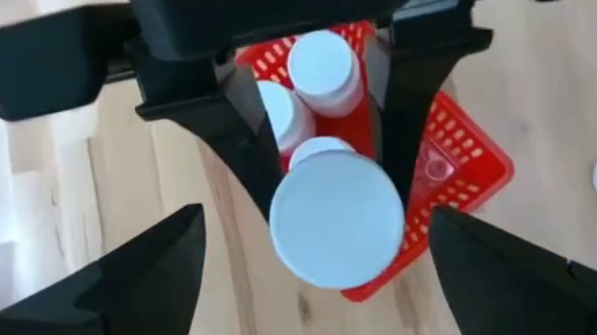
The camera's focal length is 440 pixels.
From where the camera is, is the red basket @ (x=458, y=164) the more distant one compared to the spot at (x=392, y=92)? Yes
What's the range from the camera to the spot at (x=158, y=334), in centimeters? 7.6
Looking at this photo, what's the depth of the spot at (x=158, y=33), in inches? 2.7
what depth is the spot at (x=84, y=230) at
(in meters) 0.335
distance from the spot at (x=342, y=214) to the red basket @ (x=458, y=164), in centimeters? 17.4
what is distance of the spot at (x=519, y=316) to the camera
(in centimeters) 7.5
